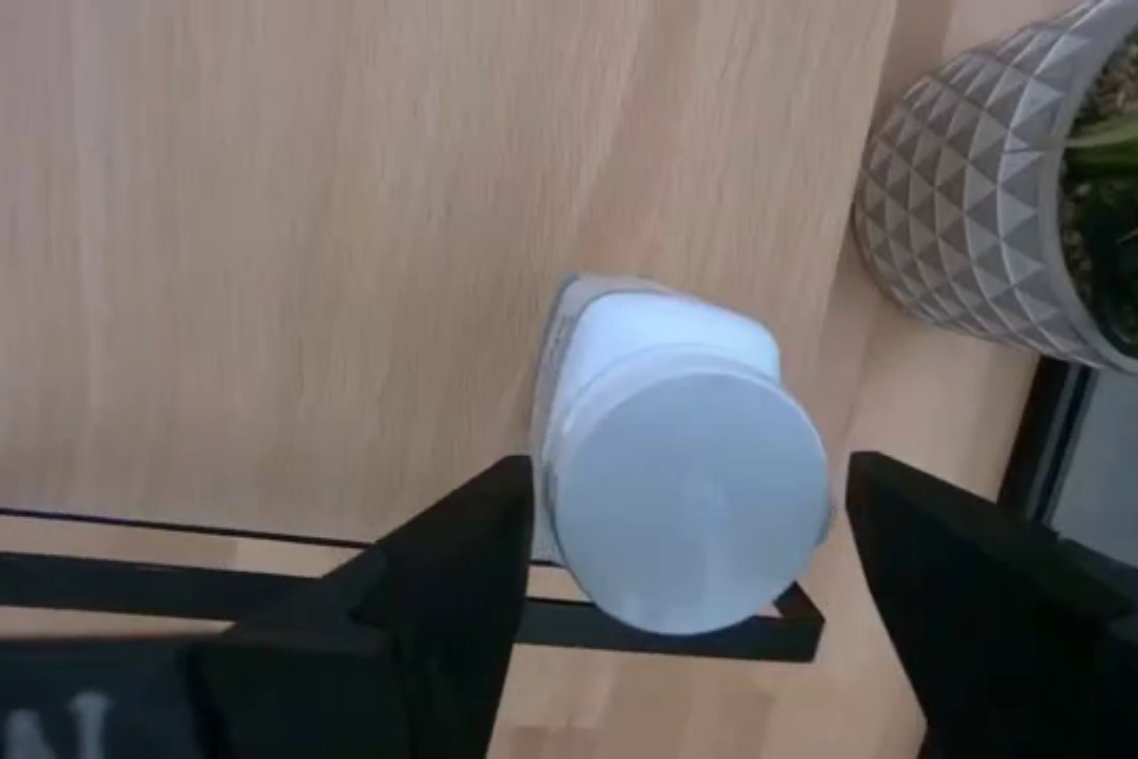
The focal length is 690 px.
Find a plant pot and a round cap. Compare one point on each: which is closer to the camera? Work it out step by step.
Plant pot: pixel (959, 176), depth ≈ 24.3 cm
Round cap: pixel (690, 471), depth ≈ 9.2 cm
Compare the depths: 9.2 < 24.3
Closer: round cap
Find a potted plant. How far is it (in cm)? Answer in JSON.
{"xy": [1077, 199], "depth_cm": 20.9}
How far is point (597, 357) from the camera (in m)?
0.11
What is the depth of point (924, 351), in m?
0.35
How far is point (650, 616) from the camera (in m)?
0.10
